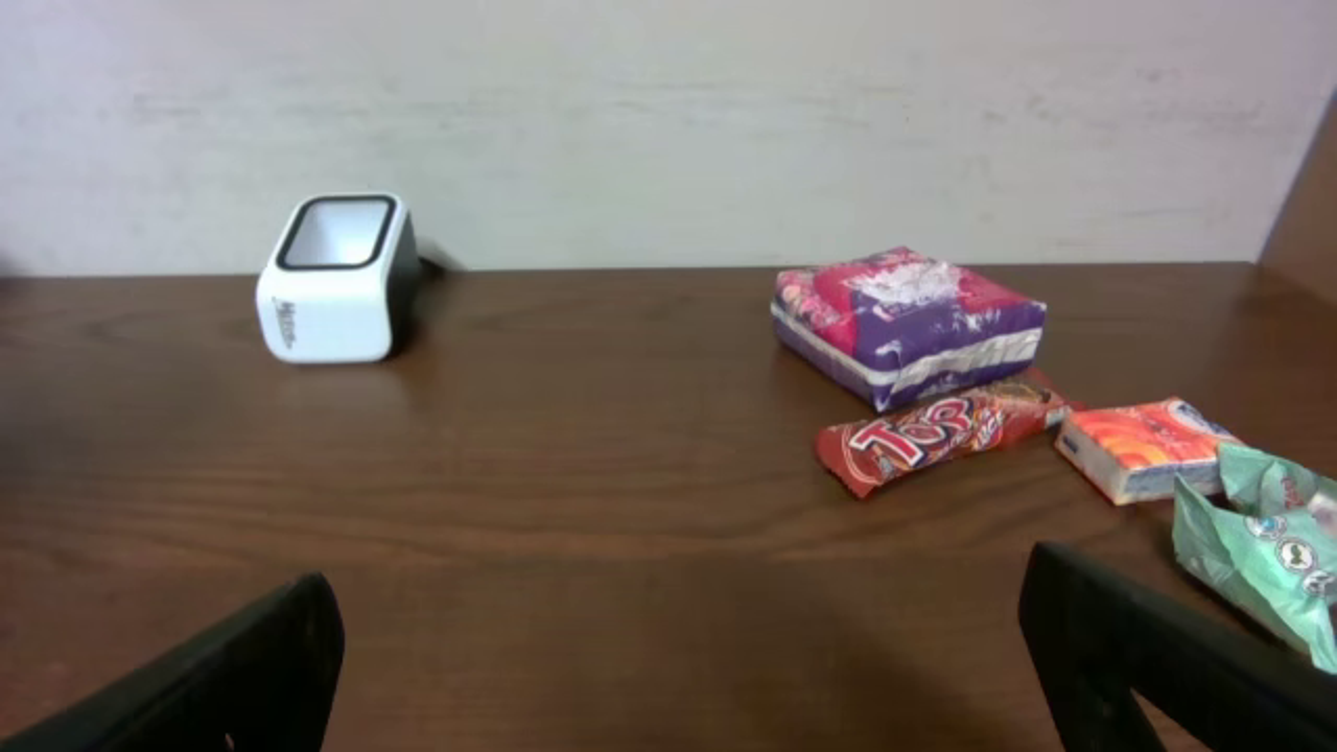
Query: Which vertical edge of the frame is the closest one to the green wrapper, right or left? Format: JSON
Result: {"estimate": "right"}
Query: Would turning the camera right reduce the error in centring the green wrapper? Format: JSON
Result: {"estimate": "yes"}
